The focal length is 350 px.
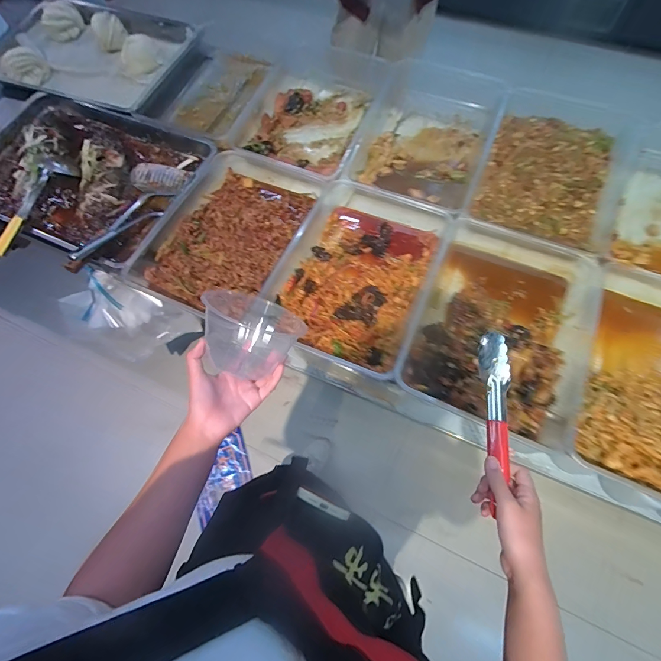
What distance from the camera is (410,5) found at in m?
1.287

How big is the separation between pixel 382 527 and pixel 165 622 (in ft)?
4.508

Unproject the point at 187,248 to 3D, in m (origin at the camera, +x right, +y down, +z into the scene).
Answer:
(-0.327, -0.188, 0.789)

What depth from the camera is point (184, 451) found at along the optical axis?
0.417 m

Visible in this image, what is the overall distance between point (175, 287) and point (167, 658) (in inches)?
26.31

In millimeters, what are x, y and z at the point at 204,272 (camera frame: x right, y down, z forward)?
(-274, -125, 751)

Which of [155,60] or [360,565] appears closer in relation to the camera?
[360,565]

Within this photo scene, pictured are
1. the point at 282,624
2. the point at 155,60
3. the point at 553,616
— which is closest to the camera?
the point at 282,624

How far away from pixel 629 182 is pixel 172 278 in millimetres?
1087

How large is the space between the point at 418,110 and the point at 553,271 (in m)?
0.594

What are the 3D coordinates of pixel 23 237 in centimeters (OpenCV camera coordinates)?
(-159.3, -48.4, 180.0)

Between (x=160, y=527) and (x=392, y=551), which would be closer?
(x=160, y=527)

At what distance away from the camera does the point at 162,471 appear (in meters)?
0.401

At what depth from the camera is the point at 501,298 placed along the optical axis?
740 millimetres

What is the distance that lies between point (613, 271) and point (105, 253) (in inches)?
43.21

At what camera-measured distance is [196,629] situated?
0.625 feet

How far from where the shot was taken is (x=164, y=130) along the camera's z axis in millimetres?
931

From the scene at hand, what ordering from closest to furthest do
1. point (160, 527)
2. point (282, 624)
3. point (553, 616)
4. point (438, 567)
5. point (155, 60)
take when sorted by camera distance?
point (282, 624), point (553, 616), point (160, 527), point (155, 60), point (438, 567)

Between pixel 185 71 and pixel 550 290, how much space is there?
121.0cm

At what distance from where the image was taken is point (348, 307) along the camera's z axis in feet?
2.288

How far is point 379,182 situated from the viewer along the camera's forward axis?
0.884m

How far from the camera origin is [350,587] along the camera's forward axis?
37.4cm

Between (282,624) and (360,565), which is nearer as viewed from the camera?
(282,624)
